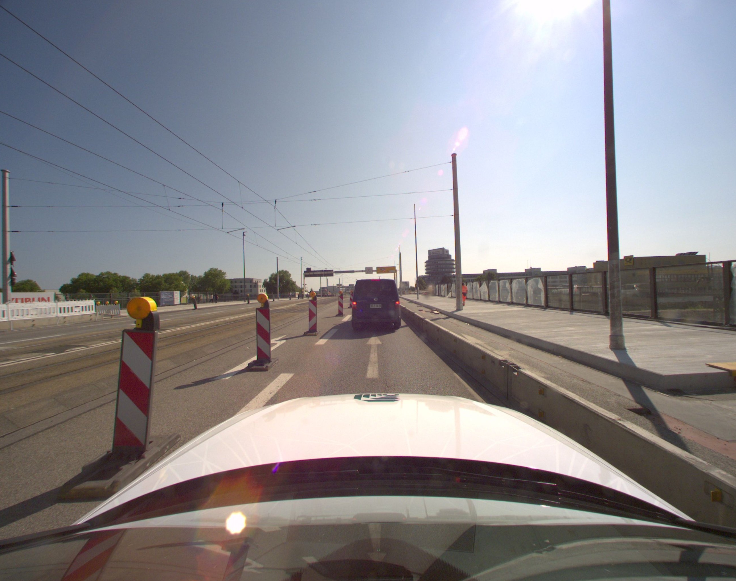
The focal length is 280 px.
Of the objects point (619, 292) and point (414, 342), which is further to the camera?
point (414, 342)

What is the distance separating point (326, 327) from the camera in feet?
38.3

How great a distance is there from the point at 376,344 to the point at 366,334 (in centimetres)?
183

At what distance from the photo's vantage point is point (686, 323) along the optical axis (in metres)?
8.33

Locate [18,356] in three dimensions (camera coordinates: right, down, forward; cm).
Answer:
(-793, 149, 642)

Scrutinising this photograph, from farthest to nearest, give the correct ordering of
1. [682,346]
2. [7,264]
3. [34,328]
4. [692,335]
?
[7,264] → [34,328] → [692,335] → [682,346]

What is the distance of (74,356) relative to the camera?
247 inches

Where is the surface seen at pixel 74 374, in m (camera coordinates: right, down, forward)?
(-5.06, 1.42, 4.87)

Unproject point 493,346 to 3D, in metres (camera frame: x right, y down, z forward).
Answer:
(3.35, 1.47, 7.31)

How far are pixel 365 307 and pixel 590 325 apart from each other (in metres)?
7.37

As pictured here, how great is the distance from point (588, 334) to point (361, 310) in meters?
6.81

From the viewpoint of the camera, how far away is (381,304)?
10.2 m

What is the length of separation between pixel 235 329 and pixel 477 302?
19.2 meters

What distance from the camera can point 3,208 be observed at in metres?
17.7

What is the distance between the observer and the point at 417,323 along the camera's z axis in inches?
424

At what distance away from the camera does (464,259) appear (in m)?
16.8

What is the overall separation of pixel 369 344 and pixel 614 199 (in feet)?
21.6

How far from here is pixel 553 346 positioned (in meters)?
6.83

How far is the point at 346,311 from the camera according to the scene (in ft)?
65.6

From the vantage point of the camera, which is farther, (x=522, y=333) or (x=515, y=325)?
(x=515, y=325)

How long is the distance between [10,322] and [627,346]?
86.4ft

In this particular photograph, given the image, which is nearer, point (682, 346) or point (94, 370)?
point (94, 370)

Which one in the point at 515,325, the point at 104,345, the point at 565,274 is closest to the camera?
the point at 104,345
